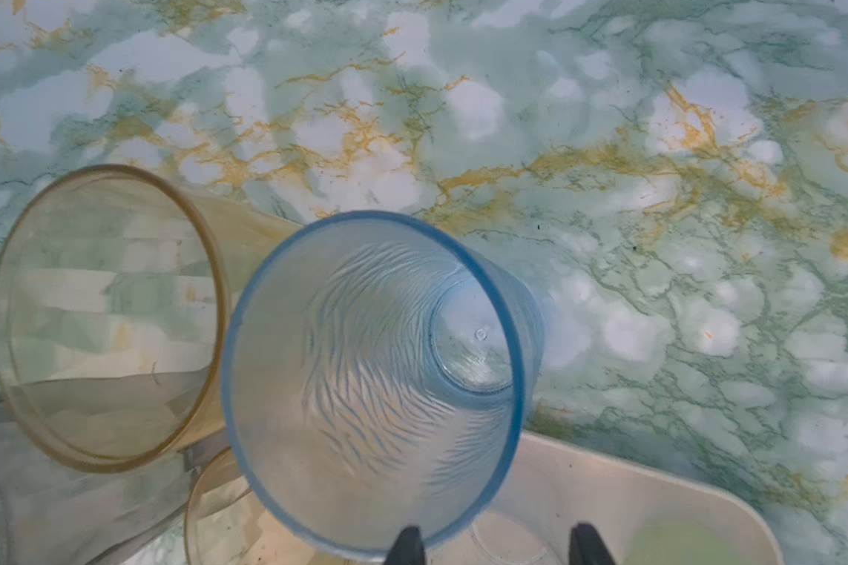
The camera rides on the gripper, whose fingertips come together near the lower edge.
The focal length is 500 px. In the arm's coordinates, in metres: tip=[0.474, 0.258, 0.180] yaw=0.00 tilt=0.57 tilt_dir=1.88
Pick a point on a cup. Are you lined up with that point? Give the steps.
Cup: at (71, 305)
Spot straight below the gripper: (548, 398)
Error right in the picture ~ -0.150 m
Error up in the picture ~ 0.044 m
Picture right, in the arm's axes = (cos(yaw), sin(yaw)) = (cos(0.00), sin(0.00)) = (1.000, 0.000)
Picture up, in the arm's axes = (-sin(yaw), cos(yaw)) = (0.000, 1.000)
Move = error right * picture right + error up * picture up = -0.150 * (1.000, 0.000) + 0.044 * (0.000, 1.000) = (-0.150, 0.044) m
Target = tip + move = (0.474, 0.258) + (-0.150, 0.044) = (0.324, 0.302) m
Length of the move = sqrt((-0.150)**2 + 0.044**2) = 0.156 m
Lined up (within 0.02 m)? 0.156 >= 0.02, so no
